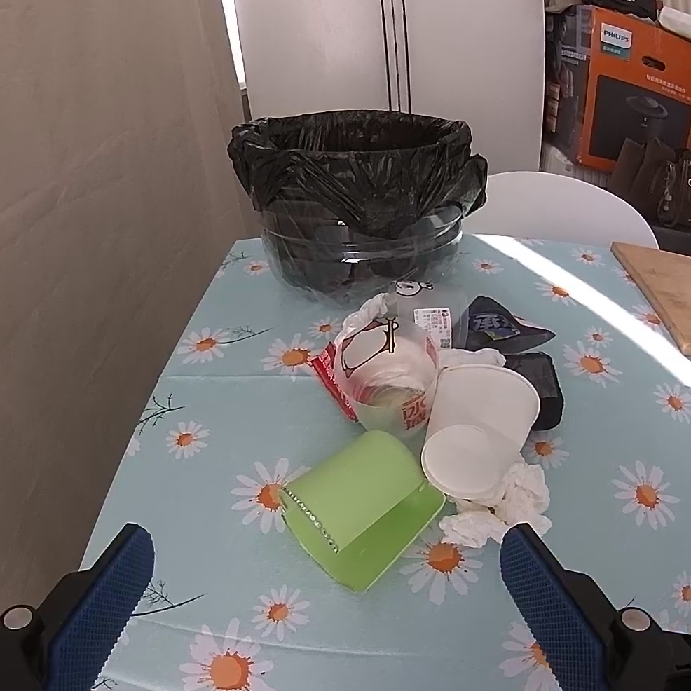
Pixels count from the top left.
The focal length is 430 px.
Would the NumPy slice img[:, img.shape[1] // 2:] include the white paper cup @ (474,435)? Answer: yes
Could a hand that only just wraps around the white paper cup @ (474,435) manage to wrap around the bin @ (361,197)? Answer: no
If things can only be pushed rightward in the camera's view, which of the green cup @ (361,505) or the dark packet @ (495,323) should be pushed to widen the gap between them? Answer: the dark packet
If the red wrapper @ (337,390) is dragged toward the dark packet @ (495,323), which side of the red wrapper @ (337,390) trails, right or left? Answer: left
